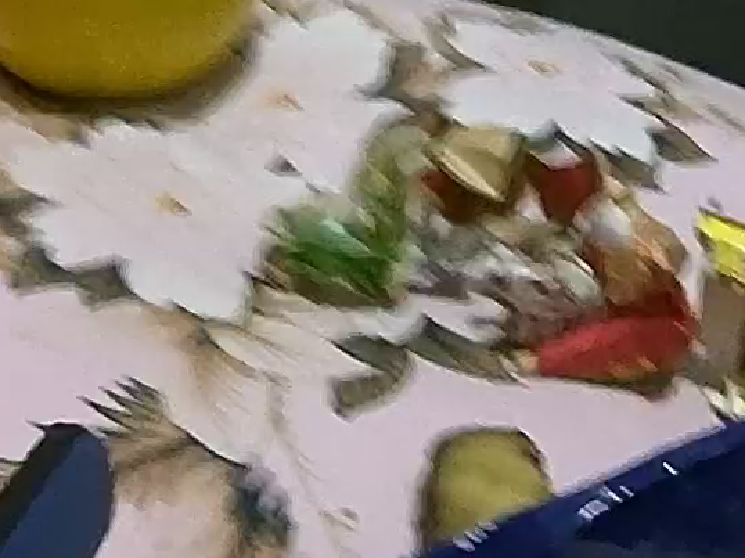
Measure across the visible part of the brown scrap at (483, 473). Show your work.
True span ≈ 2.7 cm
Edges: (418, 500), (538, 451)
Apparent span = √((538 − 418)² + (500 − 451)²) = 130 px
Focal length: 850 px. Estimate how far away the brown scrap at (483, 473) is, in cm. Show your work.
Distance = focal length × true span ÷ apparent span = 850 × 2.7 ÷ 130 = 17.7 cm
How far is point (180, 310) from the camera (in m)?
0.212
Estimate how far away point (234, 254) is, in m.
0.246
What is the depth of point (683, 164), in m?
0.349
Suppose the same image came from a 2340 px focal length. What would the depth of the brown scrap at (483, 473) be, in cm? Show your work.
Distance = focal length × true span ÷ apparent span = 2340 × 2.7 ÷ 130 = 48.6 cm
